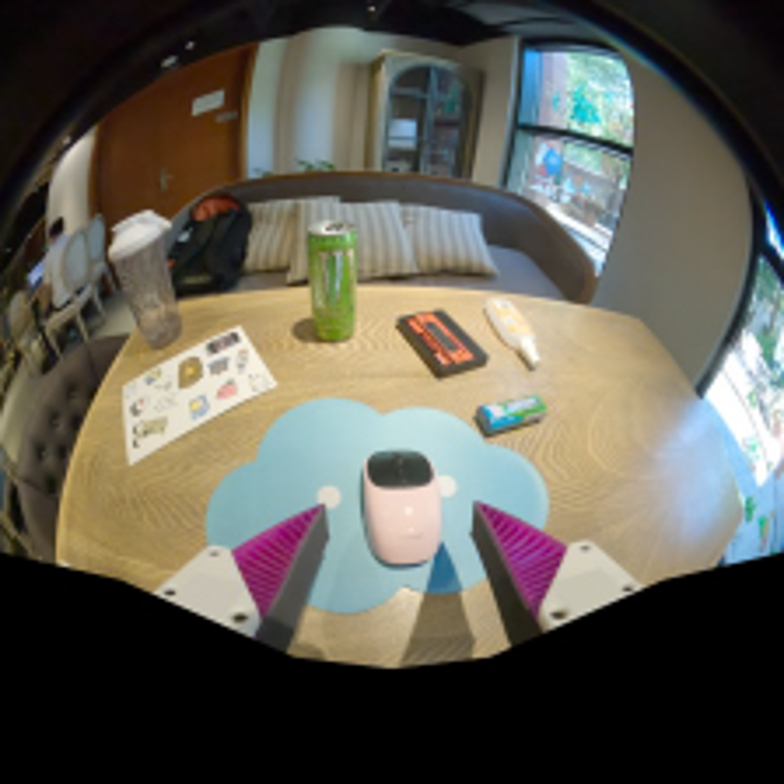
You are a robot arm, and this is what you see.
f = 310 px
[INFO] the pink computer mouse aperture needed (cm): 5.6
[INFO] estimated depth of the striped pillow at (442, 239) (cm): 109.2
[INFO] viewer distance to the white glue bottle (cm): 45.6
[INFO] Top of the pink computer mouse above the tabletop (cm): 3.7
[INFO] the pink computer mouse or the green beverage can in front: pink computer mouse
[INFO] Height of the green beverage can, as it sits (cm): 15.1
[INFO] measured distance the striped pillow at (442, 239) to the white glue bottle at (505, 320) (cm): 79.9
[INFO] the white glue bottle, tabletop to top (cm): 2.1
